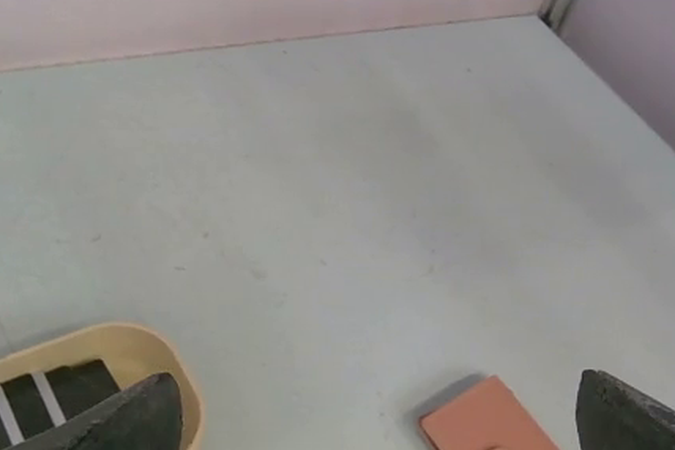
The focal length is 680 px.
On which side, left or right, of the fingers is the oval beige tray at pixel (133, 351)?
left
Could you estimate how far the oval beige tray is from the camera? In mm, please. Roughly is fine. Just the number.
409
